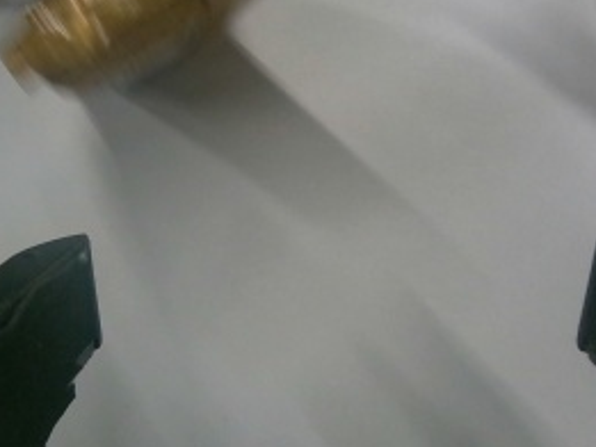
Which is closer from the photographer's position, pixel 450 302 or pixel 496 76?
pixel 450 302

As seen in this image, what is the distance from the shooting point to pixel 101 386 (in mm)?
150

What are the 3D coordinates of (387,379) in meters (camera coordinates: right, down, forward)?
(0.025, 0.044, 0.140)

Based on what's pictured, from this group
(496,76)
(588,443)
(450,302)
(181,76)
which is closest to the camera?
(588,443)

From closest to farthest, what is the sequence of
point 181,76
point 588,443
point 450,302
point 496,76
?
1. point 588,443
2. point 450,302
3. point 496,76
4. point 181,76

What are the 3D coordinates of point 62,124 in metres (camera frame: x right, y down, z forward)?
(-0.098, -0.041, 0.205)

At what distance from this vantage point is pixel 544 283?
5.81 inches

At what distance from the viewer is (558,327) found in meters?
0.141

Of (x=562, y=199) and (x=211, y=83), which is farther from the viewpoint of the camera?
(x=211, y=83)

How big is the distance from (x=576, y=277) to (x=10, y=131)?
8.64 inches

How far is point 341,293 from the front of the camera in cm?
15.4

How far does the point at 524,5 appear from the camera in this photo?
0.205 metres

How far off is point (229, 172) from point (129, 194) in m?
0.038

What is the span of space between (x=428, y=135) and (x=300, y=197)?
52 mm

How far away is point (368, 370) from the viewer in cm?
14.2

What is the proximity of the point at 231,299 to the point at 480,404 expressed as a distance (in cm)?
7.8

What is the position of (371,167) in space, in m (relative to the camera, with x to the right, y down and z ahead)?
(0.026, -0.020, 0.175)

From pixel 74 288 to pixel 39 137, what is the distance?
0.151 m

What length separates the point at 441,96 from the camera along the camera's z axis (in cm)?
18.7

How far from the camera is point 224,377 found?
5.75 inches

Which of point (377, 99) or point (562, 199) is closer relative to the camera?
point (562, 199)

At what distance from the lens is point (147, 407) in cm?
14.5

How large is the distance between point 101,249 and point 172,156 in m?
0.044
